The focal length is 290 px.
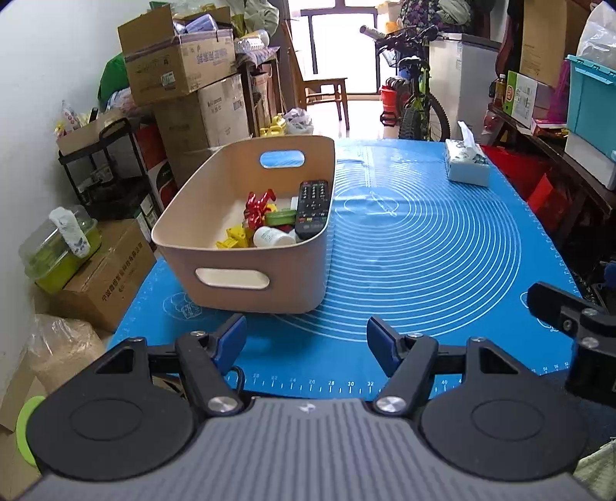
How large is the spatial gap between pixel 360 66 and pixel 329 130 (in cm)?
136.5

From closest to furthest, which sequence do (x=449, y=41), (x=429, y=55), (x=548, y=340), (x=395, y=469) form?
(x=395, y=469)
(x=548, y=340)
(x=449, y=41)
(x=429, y=55)

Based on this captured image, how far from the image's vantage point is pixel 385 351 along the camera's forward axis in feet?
0.35

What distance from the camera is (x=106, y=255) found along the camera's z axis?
83.5 centimetres

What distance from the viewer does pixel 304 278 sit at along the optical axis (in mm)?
287

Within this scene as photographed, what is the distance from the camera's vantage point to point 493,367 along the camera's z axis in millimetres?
75

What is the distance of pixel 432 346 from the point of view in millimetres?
87

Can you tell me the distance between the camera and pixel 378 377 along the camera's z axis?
270 millimetres

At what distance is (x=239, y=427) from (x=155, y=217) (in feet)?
4.44

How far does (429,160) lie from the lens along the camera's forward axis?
0.63m

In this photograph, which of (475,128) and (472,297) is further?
(475,128)

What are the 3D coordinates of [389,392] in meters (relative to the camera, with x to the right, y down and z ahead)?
(0.019, 0.034, 0.062)

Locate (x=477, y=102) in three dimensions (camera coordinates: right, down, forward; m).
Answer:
(0.953, -0.845, 1.262)

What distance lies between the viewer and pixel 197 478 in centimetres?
3.6

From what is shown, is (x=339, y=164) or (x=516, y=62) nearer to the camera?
(x=339, y=164)

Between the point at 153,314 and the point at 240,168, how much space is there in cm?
30.2

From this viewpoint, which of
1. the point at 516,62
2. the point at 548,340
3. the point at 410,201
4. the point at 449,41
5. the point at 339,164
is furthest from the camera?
the point at 449,41

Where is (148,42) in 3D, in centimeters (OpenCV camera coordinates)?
(-57.6, -74.8, 70.2)

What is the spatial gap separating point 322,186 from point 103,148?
870 mm

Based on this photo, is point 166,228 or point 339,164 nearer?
point 166,228

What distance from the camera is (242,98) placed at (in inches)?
49.44

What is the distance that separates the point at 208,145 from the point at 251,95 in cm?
48.9

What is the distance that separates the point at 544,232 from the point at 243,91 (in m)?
1.43
